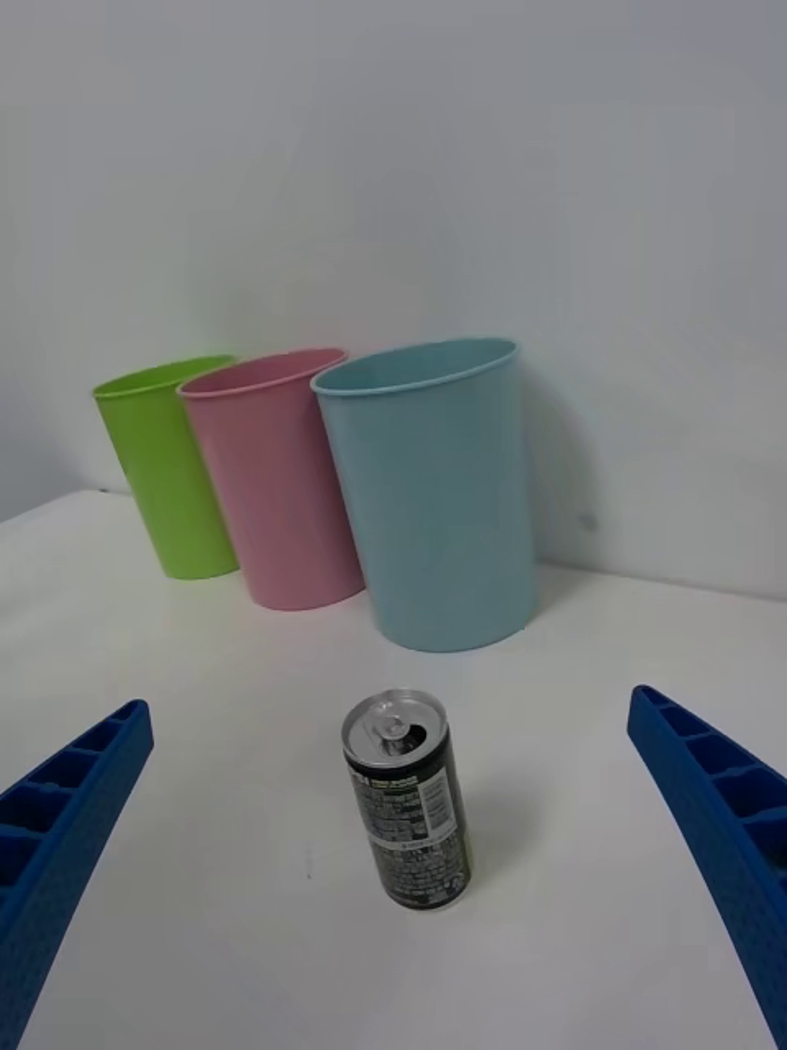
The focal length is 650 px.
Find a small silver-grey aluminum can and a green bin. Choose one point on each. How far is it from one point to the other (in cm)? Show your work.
Small silver-grey aluminum can: at (409, 798), depth ≈ 29.5 cm
Green bin: at (163, 465), depth ≈ 67.7 cm
Gap across the image ≈ 31.1 cm
Depth gap = 67.7 - 29.5 = 38.2 cm
Straight-line distance = sqrt(gap across the image^2 + depth gap^2) = sqrt(31.1^2 + 38.2^2) = 49.3 cm
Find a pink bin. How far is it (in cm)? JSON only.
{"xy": [281, 474], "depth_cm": 56.8}
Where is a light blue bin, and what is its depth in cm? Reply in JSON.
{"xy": [435, 488], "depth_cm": 46.3}
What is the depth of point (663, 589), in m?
0.549
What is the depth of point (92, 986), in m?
0.323
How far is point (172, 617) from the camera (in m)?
0.663
